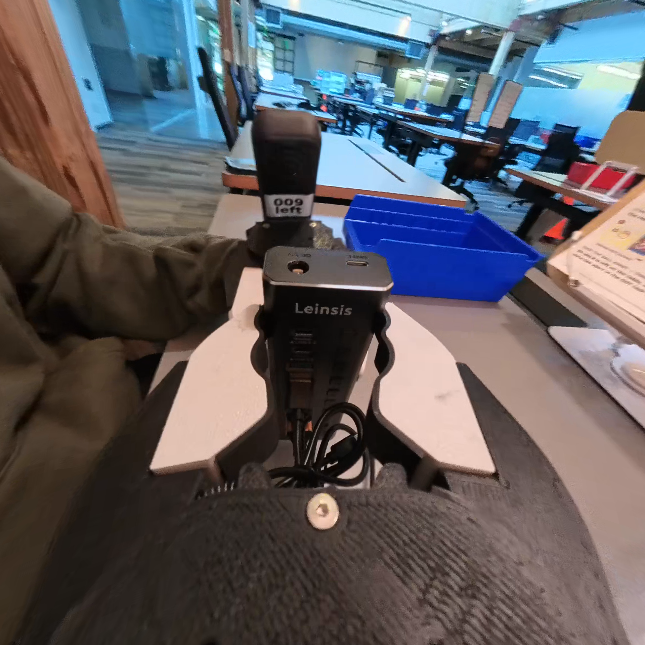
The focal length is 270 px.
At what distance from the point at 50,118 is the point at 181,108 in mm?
5774

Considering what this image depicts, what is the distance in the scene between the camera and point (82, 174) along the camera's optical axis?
664mm

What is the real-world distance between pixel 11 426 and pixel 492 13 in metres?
8.131

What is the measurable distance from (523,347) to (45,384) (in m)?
0.584

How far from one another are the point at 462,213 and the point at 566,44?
7746 millimetres

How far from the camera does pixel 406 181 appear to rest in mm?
967

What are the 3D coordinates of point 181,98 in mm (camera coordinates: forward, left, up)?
(4825, 2519, 3986)

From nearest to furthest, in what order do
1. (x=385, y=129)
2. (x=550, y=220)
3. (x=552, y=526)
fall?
(x=552, y=526) < (x=550, y=220) < (x=385, y=129)

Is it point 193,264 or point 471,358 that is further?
point 471,358

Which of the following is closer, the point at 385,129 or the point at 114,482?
the point at 114,482

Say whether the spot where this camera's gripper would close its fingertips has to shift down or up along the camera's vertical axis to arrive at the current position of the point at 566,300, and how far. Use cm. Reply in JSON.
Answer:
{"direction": "up", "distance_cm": 3.7}

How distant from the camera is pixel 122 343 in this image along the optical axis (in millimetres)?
304

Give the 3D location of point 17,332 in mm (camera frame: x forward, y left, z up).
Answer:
(212, 239, -8)

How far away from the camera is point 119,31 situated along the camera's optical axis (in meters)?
3.749

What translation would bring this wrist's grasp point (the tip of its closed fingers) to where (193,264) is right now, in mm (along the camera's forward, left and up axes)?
(147, 139, 55)

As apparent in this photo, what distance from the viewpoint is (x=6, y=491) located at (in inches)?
6.53

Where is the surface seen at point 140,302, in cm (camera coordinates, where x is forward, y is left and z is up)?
(29.6, 19.9, 2.1)

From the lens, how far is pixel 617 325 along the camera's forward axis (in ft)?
1.079

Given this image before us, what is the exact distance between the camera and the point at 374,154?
4.305 feet

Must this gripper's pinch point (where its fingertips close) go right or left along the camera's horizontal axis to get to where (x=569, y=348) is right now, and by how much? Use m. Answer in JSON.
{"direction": "right", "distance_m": 0.388}

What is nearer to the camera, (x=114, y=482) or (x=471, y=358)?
(x=114, y=482)

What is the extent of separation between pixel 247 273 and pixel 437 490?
18.2 cm

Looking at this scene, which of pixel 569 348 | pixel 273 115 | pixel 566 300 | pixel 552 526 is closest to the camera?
pixel 552 526

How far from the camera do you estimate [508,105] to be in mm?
2468

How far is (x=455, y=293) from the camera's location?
484mm

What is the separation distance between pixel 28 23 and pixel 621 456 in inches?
45.61

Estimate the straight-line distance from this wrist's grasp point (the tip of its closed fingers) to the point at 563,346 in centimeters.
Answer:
47.6
